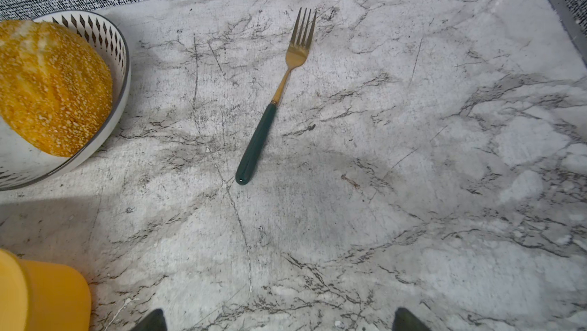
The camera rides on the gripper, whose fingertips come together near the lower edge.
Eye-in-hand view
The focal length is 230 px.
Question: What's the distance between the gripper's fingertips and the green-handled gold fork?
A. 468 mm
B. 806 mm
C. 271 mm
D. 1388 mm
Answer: C

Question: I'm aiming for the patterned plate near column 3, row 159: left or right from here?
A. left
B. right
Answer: A

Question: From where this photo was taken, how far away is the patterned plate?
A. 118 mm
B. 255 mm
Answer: B

